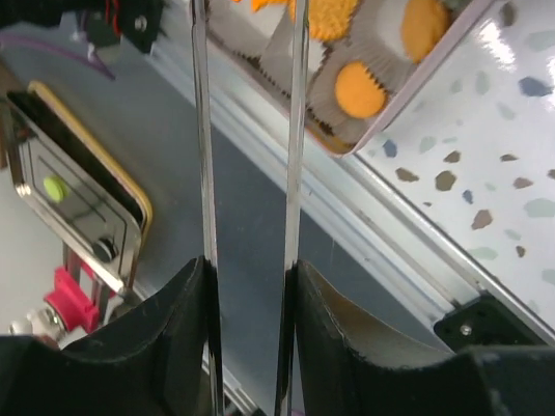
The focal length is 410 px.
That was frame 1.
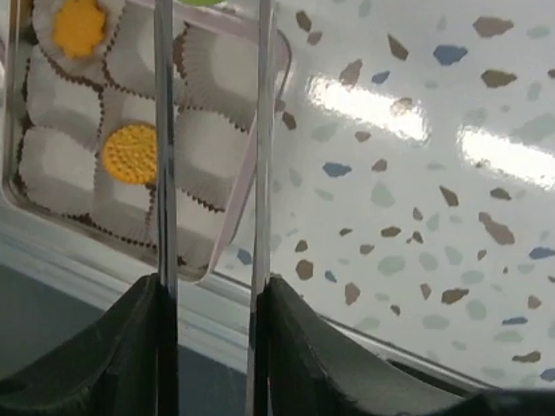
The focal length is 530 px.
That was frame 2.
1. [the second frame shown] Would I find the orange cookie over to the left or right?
Left
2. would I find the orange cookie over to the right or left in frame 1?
Right
